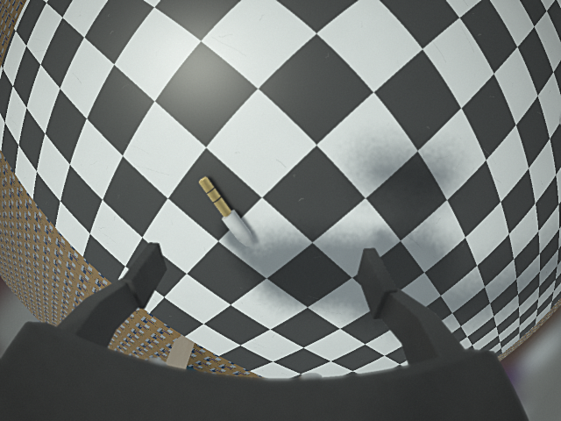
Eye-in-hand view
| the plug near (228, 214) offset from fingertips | left by 2.4 cm / up by 0.2 cm / forward by 4.7 cm |
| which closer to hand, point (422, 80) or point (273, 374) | point (422, 80) |
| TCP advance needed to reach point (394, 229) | 5.1 cm |
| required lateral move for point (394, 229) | right |
